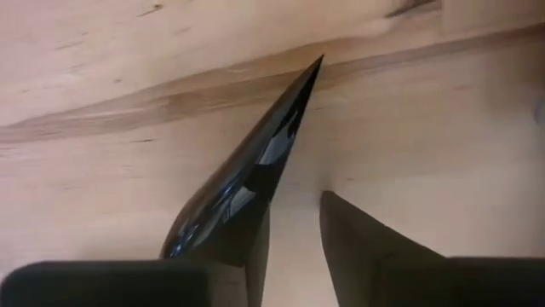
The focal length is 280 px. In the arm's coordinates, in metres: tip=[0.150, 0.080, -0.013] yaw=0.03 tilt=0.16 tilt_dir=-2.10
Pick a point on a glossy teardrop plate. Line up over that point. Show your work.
Glossy teardrop plate: pixel (247, 170)
Going straight down, the gripper lands at: (297, 198)
Gap right in the image: about -0.016 m
Gap up in the image: about 0.023 m
Image right, in the arm's axes = (cos(yaw), sin(yaw)) = (cos(0.03), sin(0.03)) = (1.000, 0.030)
Image up, in the arm's axes = (-sin(yaw), cos(yaw)) = (-0.030, 1.000)
Move = gap right * image right + gap up * image up = -0.016 * (1.000, 0.030) + 0.023 * (-0.030, 1.000) = (-0.017, 0.023) m
Target = tip + move = (0.150, 0.080) + (-0.017, 0.023) = (0.133, 0.103) m
Length of the move = sqrt((-0.017)^2 + 0.023^2) = 0.029 m
Lined up before moving (within 0.02 m)? 0.029 >= 0.02, so no
